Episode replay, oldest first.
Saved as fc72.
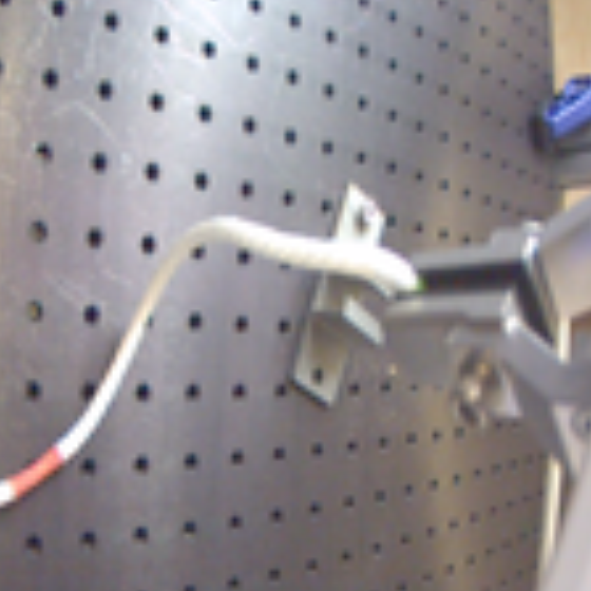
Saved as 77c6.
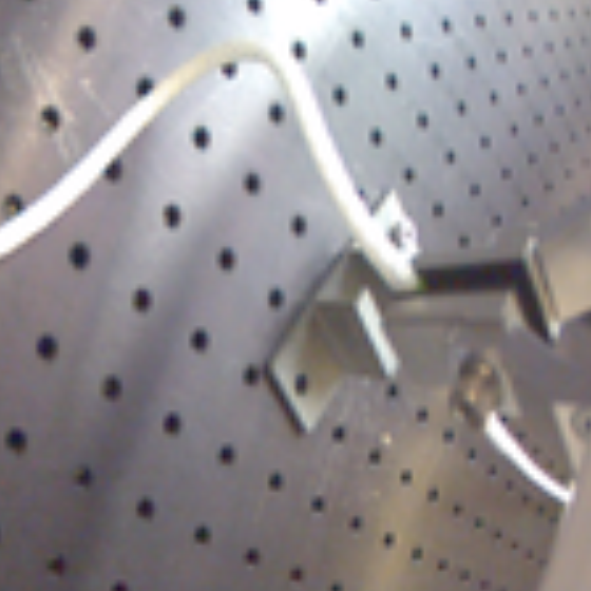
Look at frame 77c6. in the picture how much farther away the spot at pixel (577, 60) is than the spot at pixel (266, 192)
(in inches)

About 6 inches

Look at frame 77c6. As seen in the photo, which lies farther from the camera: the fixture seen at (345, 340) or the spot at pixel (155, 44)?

The fixture seen at (345, 340)

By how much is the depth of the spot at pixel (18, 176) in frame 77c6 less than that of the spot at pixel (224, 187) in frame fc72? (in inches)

4 inches

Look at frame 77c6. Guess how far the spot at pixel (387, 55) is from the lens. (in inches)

About 10 inches

